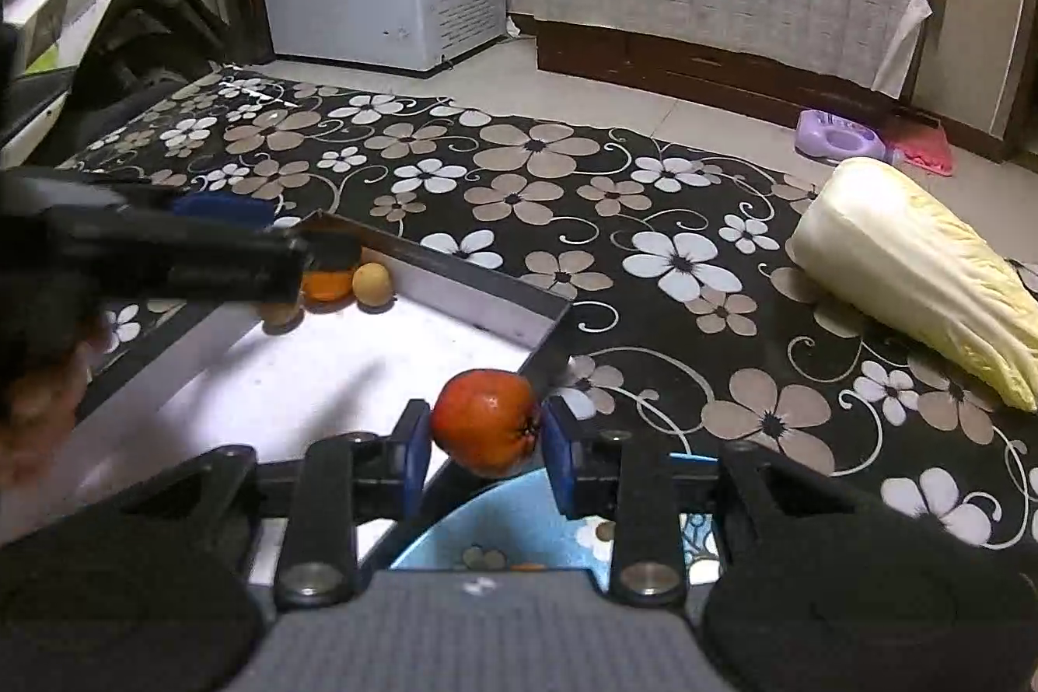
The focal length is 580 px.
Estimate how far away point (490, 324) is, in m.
0.306
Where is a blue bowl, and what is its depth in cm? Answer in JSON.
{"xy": [473, 532], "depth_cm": 19.6}
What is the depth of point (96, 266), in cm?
14.5
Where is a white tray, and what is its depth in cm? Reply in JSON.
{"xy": [473, 291], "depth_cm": 30.0}
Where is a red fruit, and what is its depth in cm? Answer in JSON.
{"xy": [486, 421], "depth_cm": 13.4}
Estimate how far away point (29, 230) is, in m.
0.136
